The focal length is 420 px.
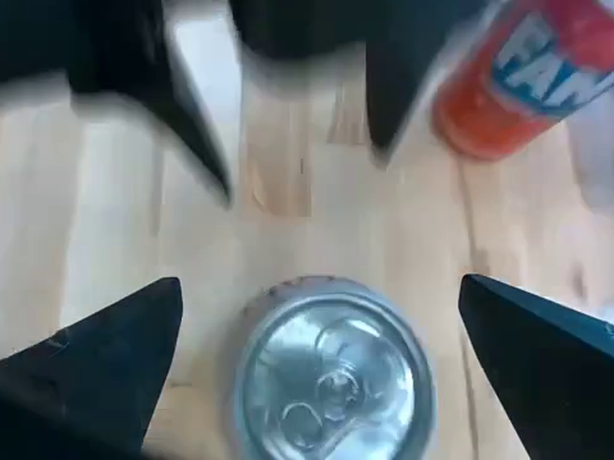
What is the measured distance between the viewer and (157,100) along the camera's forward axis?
12.2cm

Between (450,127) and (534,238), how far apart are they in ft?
0.29

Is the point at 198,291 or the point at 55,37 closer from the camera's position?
the point at 55,37

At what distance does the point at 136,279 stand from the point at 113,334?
15.9 cm

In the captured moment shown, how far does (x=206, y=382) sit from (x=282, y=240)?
8.6cm

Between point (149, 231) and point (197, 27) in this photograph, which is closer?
point (149, 231)

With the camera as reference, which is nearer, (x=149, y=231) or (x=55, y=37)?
(x=55, y=37)

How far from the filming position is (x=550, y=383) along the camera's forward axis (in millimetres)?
83

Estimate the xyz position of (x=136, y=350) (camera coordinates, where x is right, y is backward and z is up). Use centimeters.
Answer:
(-3.4, -8.1, -2.4)

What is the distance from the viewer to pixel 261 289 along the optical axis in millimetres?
231

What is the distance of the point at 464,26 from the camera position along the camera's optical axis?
12.8cm

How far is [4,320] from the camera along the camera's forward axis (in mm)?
204

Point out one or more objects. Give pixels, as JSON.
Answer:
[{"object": "upright silver metal soda can", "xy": [325, 371]}]

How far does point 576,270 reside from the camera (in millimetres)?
270

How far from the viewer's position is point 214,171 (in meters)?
0.16

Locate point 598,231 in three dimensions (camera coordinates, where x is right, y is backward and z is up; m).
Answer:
(0.192, -0.280, -0.001)

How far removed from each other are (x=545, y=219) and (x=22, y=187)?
0.32 metres

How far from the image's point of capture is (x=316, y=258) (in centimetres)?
24.2
